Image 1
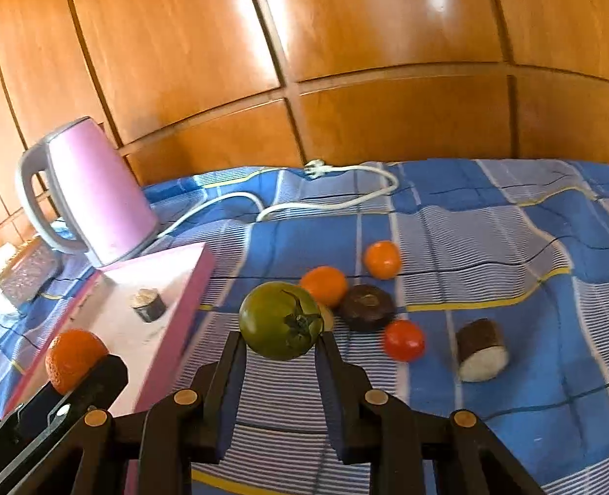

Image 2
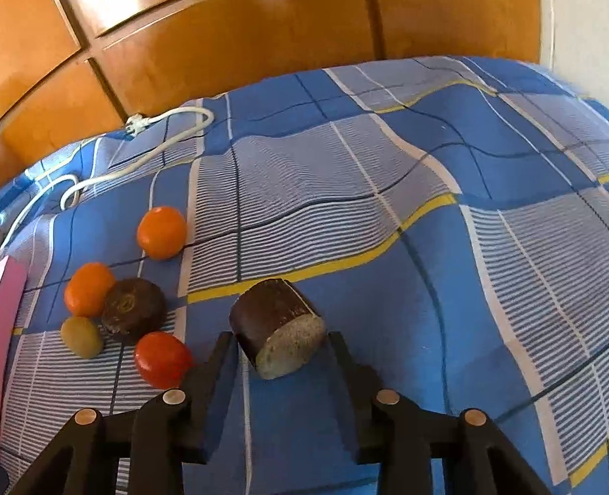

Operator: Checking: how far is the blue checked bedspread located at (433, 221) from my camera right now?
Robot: Estimated at 14.5 centimetres.
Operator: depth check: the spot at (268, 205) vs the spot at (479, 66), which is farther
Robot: Farther: the spot at (479, 66)
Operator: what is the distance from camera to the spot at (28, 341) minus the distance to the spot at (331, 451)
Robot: by 6.4 centimetres
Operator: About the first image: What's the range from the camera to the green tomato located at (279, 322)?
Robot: Close to 10.8 centimetres.
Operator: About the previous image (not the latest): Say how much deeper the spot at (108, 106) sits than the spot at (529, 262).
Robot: Roughly 26.0 centimetres.
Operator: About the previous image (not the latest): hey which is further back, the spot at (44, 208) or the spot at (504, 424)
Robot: The spot at (44, 208) is the farther one.
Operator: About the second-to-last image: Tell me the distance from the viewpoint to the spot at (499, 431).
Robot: It's 12.6 centimetres away.
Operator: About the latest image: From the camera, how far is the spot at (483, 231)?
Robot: Close to 15.7 centimetres.
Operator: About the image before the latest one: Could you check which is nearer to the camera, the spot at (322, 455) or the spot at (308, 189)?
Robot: The spot at (322, 455), I think.
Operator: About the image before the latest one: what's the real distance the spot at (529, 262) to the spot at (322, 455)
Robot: My estimate is 25.1 centimetres.
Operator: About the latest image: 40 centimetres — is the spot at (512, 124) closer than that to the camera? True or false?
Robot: true
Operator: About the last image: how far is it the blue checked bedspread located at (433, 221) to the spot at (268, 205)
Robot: Around 11.1 centimetres.
